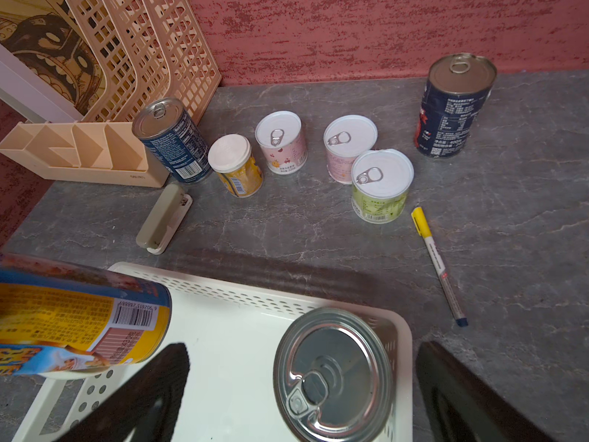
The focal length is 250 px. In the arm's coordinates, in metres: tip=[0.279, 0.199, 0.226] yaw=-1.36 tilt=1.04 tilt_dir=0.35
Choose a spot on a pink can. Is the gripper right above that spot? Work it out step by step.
Pink can: at (349, 149)
Where the gripper would land: (331, 371)
Gap right in the picture: about 0.035 m
Gap up in the picture: about 0.251 m
Picture right, in the arm's axes = (cos(yaw), sin(yaw)) = (cos(-1.36), sin(-1.36)) = (0.209, -0.978)
Picture up, in the arm's axes = (-sin(yaw), cos(yaw)) = (0.978, 0.209)
Move = gap right * picture right + gap up * picture up = 0.035 * (0.209, -0.978) + 0.251 * (0.978, 0.209) = (0.253, 0.018) m
Goal = tip + move = (0.279, 0.199) + (0.253, 0.018) = (0.532, 0.217) m
Length of the move = sqrt(0.253^2 + 0.018^2) = 0.254 m
Lined up (within 0.02 m)? 0.254 >= 0.02, so no
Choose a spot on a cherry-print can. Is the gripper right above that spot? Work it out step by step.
Cherry-print can: at (281, 141)
Where the gripper would land: (331, 371)
Gap right in the picture: about -0.064 m
Gap up in the picture: about 0.286 m
Picture right, in the arm's axes = (cos(yaw), sin(yaw)) = (cos(-1.36), sin(-1.36)) = (0.209, -0.978)
Picture up, in the arm's axes = (-sin(yaw), cos(yaw)) = (0.978, 0.209)
Move = gap right * picture right + gap up * picture up = -0.064 * (0.209, -0.978) + 0.286 * (0.978, 0.209) = (0.266, 0.122) m
Goal = tip + move = (0.279, 0.199) + (0.266, 0.122) = (0.545, 0.321) m
Length of the move = sqrt(0.266^2 + 0.122^2) = 0.293 m
Lined up (within 0.02 m)? 0.293 >= 0.02, so no
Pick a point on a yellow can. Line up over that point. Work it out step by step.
Yellow can: at (235, 164)
Where the gripper would land: (331, 371)
Gap right in the picture: about -0.126 m
Gap up in the picture: about 0.242 m
Picture right, in the arm's axes = (cos(yaw), sin(yaw)) = (cos(-1.36), sin(-1.36)) = (0.209, -0.978)
Picture up, in the arm's axes = (-sin(yaw), cos(yaw)) = (0.978, 0.209)
Move = gap right * picture right + gap up * picture up = -0.126 * (0.209, -0.978) + 0.242 * (0.978, 0.209) = (0.210, 0.174) m
Goal = tip + move = (0.279, 0.199) + (0.210, 0.174) = (0.489, 0.373) m
Length of the move = sqrt(0.210^2 + 0.174^2) = 0.273 m
Lined up to begin with (within 0.02 m)? 0.273 >= 0.02, so no
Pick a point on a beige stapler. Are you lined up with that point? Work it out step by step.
Beige stapler: at (163, 218)
Where the gripper would land: (331, 371)
Gap right in the picture: about -0.255 m
Gap up in the picture: about 0.193 m
Picture right, in the arm's axes = (cos(yaw), sin(yaw)) = (cos(-1.36), sin(-1.36)) = (0.209, -0.978)
Picture up, in the arm's axes = (-sin(yaw), cos(yaw)) = (0.978, 0.209)
Move = gap right * picture right + gap up * picture up = -0.255 * (0.209, -0.978) + 0.193 * (0.978, 0.209) = (0.135, 0.290) m
Goal = tip + move = (0.279, 0.199) + (0.135, 0.290) = (0.414, 0.489) m
Length of the move = sqrt(0.135^2 + 0.290^2) = 0.320 m
Lined up (within 0.02 m)? 0.320 >= 0.02, so no
